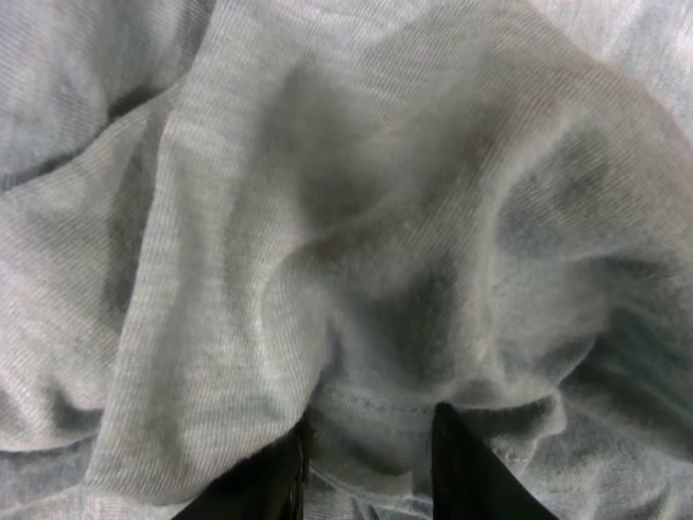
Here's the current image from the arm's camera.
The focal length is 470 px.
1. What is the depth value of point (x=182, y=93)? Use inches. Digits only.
3.0
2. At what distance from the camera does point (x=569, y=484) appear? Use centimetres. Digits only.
10.2
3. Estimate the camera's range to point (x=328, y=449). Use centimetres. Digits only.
9.7
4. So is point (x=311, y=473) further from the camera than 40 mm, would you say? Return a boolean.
True
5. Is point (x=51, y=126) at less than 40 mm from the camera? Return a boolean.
False
